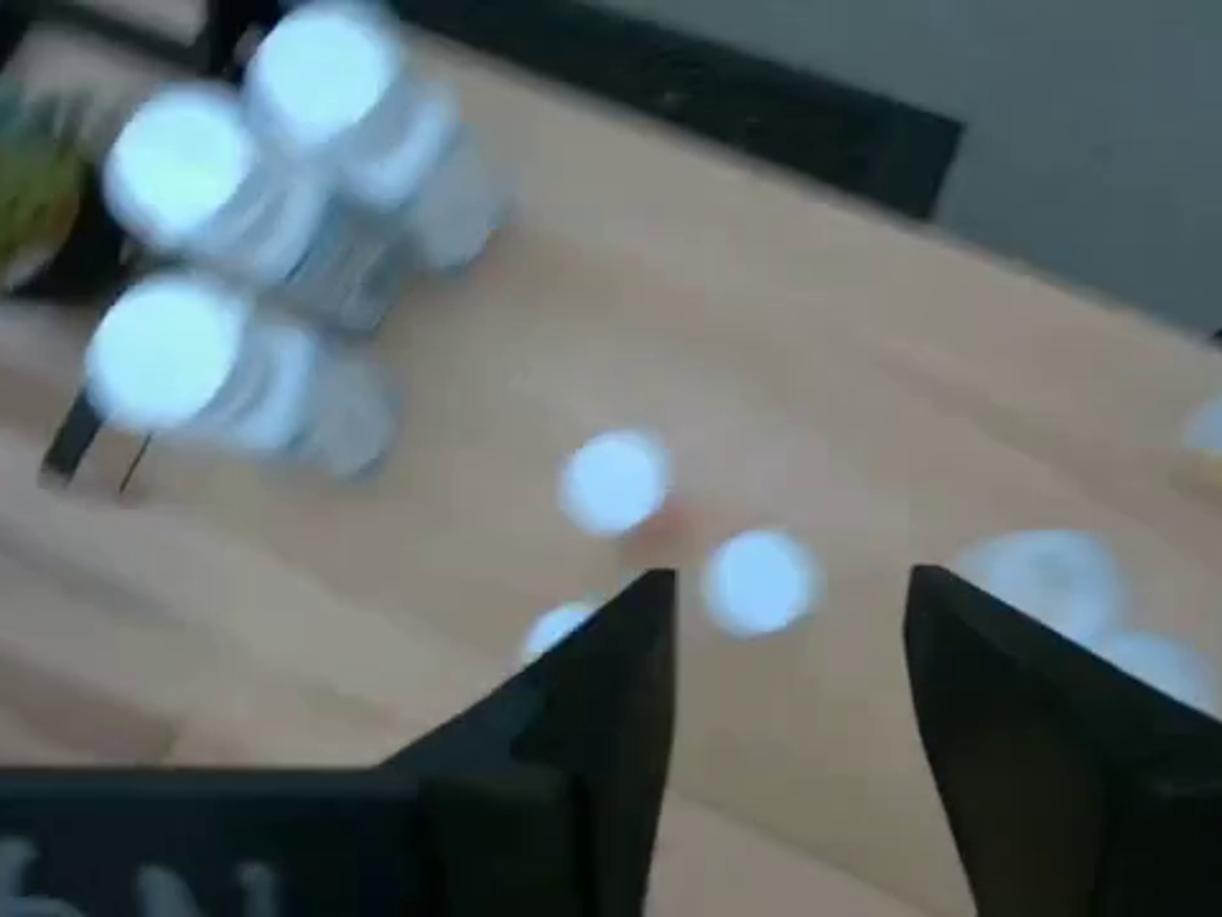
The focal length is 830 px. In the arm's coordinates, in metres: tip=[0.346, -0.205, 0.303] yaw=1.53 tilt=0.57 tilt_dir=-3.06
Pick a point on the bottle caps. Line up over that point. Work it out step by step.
Bottle caps: at (617, 480)
Spot straight below the gripper: (787, 634)
Offset right in the picture: about -0.057 m
Offset up in the picture: about 0.049 m
Picture right, in the arm's axes = (cos(yaw), sin(yaw)) = (cos(1.53), sin(1.53)) = (0.041, 0.999)
Picture up, in the arm's axes = (-sin(yaw), cos(yaw)) = (-0.999, 0.041)
Move = offset right * picture right + offset up * picture up = -0.057 * (0.041, 0.999) + 0.049 * (-0.999, 0.041) = (-0.051, -0.055) m
Goal = tip + move = (0.346, -0.205) + (-0.051, -0.055) = (0.295, -0.260) m
Length of the move = sqrt((-0.051)^2 + (-0.055)^2) = 0.075 m
Lined up to begin with (within 0.02 m)? 0.075 >= 0.02, so no
